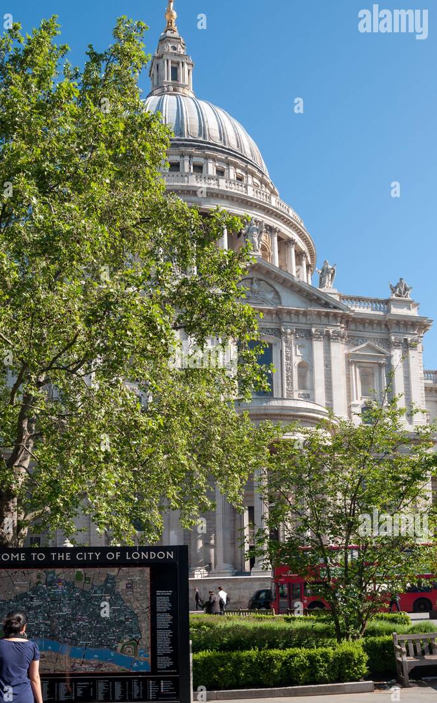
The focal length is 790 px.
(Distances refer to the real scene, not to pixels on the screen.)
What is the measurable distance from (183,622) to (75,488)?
29.7ft

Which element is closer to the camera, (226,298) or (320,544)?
(320,544)

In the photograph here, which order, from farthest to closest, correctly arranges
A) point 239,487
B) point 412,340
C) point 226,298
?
point 412,340 → point 239,487 → point 226,298

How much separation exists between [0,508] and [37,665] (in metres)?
12.1

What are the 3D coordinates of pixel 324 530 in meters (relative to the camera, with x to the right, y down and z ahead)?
(2.48, 4.19, 18.39)

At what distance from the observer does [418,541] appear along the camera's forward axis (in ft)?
59.4

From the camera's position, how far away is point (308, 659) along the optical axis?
51.5 feet

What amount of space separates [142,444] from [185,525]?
6.80 m

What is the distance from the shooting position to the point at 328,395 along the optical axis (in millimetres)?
55771

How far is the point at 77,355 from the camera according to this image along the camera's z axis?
19.4 meters

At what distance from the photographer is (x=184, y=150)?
7674 cm

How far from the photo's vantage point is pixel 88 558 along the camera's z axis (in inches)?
392

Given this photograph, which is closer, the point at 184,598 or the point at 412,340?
the point at 184,598

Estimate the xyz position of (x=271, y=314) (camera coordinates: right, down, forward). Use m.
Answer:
(3.70, -2.54, 55.64)

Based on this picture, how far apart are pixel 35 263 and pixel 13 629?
1179cm

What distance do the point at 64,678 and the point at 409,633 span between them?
13237 millimetres

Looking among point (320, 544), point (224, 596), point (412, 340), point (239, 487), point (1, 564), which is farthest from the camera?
point (412, 340)

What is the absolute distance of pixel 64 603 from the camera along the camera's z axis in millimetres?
9880

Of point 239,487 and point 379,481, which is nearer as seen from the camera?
point 379,481

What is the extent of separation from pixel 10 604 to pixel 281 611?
27640 mm

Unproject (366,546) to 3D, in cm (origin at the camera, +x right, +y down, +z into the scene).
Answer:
(342, 451, 1818)

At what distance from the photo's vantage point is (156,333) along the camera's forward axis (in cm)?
1984

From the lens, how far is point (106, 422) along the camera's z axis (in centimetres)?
1931
